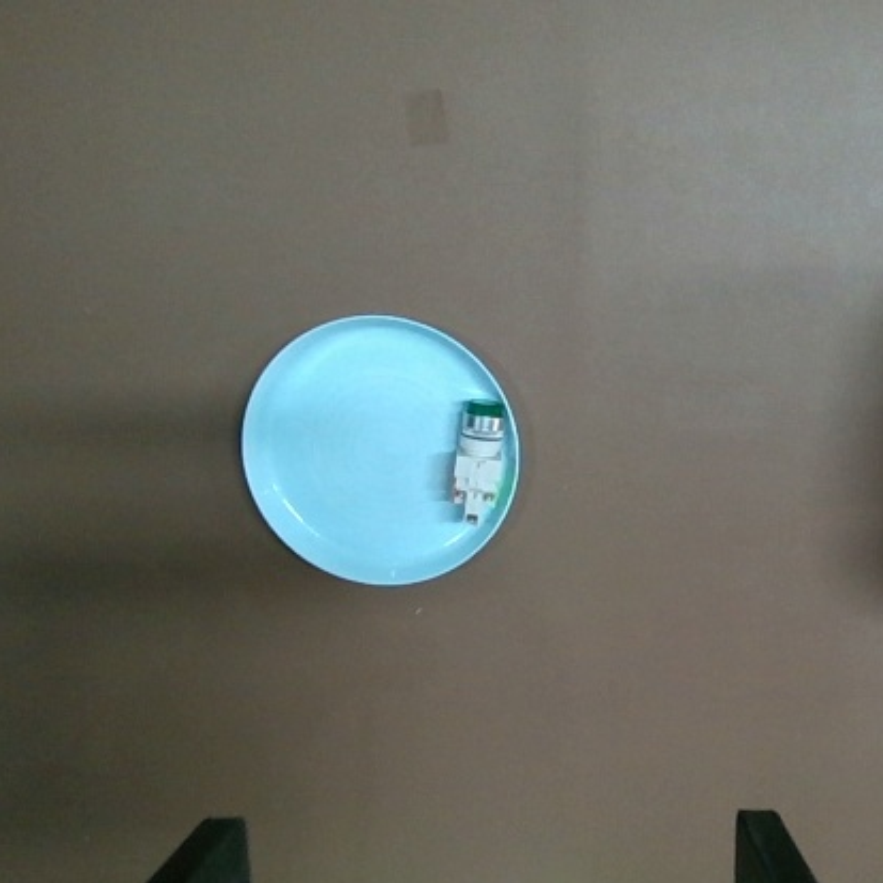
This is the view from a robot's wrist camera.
From the jaws, how far left or right is the blue plate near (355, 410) in centimetres? Answer in a sentence.
=> The off-center distance of the blue plate from the gripper centerline is 12.1 centimeters left.
on the wrist cam picture how far up or down is the blue plate from where the fingers aim
Report lengths in centimetres. Answer in a sentence.
=> The TCP, moving up or down in the tool frame to center on the blue plate, needs to go 10.1 centimeters up.
Tell me the distance from the viewpoint to the blue plate. Report lengths in centimetres. Answer in a sentence.
=> Relative to the camera, the blue plate sits at a depth of 55.9 centimeters.
